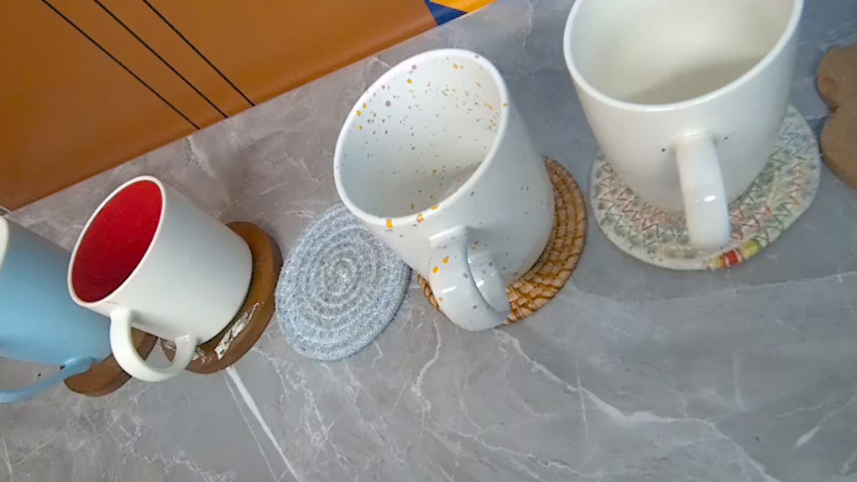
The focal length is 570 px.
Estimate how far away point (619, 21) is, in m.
0.244
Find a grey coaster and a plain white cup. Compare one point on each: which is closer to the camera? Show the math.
Grey coaster: pixel (342, 280), depth ≈ 37.2 cm
Plain white cup: pixel (684, 17), depth ≈ 24.6 cm
Depths: 24.6 < 37.2
Closer: plain white cup
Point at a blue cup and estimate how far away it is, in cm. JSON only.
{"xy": [1, 307], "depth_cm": 36.4}
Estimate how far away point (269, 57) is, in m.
0.509
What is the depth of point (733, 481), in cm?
23.4
